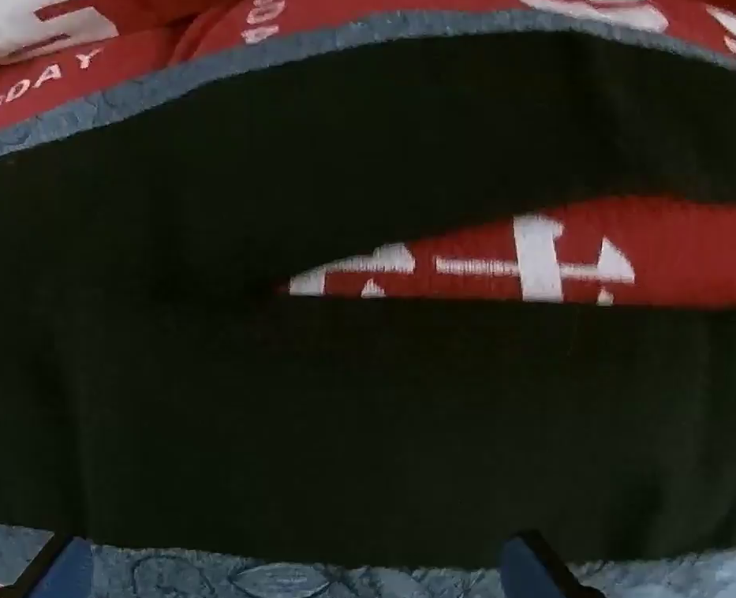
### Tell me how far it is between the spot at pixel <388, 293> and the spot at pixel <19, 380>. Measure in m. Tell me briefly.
About 0.209 m apart.

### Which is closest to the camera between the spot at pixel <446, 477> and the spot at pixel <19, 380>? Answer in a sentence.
The spot at pixel <446, 477> is the nearer one.

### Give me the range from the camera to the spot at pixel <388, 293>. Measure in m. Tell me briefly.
Estimated at 0.217 m.

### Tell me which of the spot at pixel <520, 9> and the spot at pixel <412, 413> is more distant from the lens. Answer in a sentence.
The spot at pixel <520, 9> is deeper.

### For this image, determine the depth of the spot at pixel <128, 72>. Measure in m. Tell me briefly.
Roughly 0.372 m from the viewpoint.

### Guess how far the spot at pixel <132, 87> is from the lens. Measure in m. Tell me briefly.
Close to 0.324 m.

